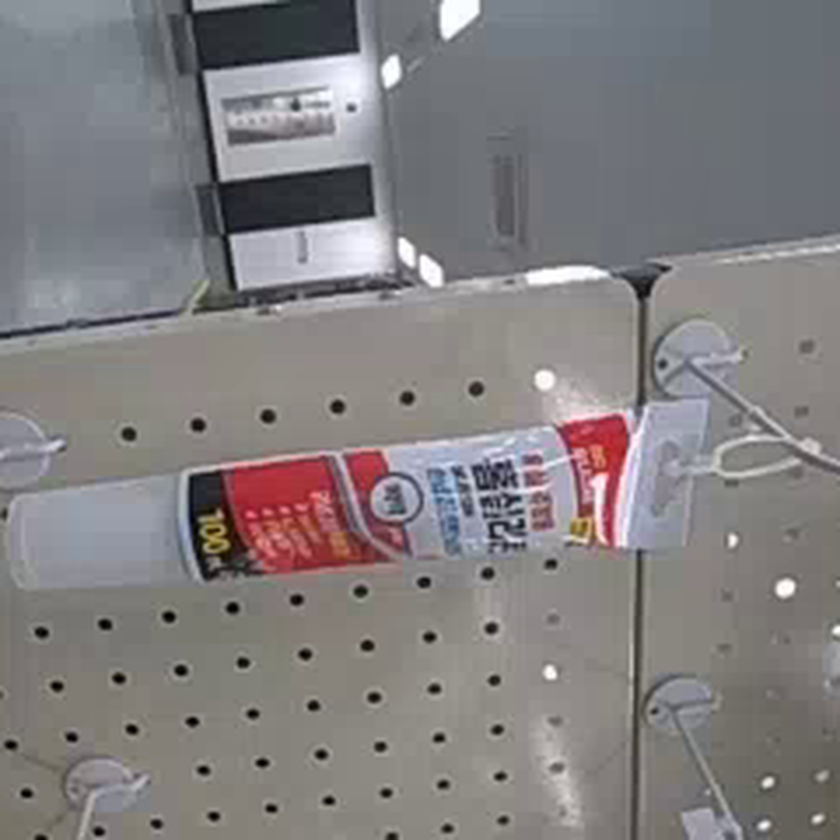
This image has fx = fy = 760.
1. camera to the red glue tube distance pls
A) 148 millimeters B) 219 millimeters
B
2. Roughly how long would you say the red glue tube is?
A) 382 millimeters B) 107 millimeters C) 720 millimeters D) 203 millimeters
D
